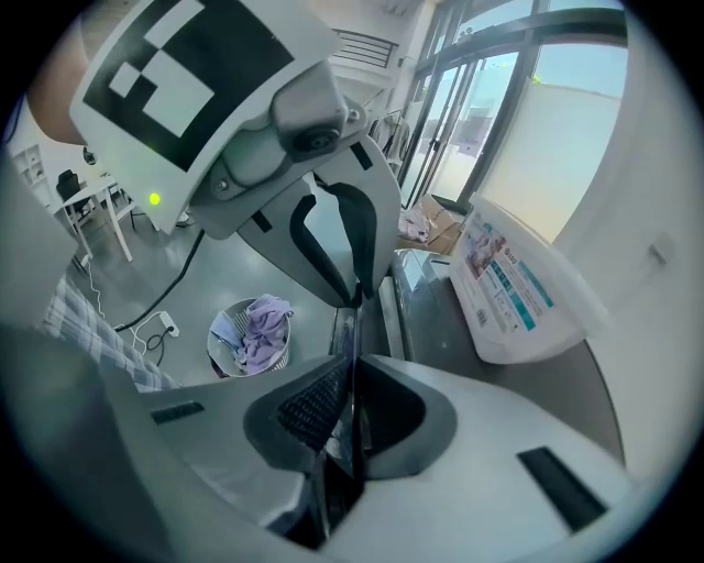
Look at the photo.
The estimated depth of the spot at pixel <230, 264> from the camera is 118.3 cm.
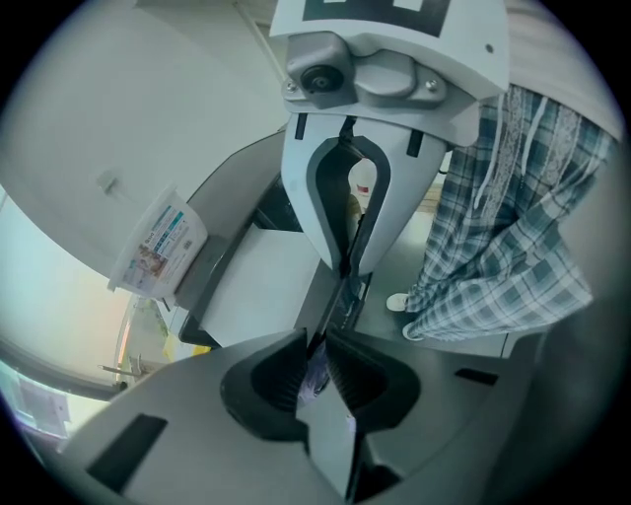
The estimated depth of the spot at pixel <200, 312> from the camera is 16.0 cm.
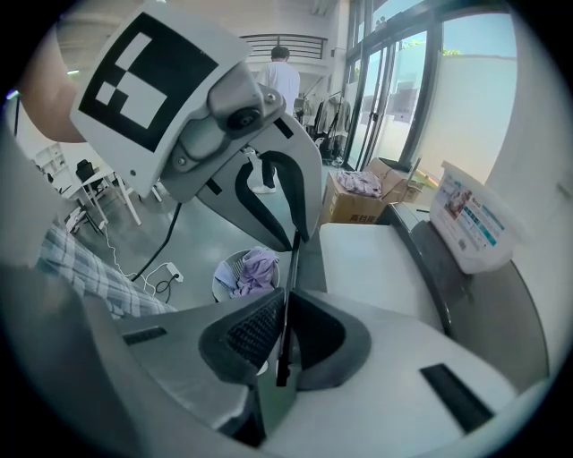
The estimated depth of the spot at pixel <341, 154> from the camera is 266.1 cm.
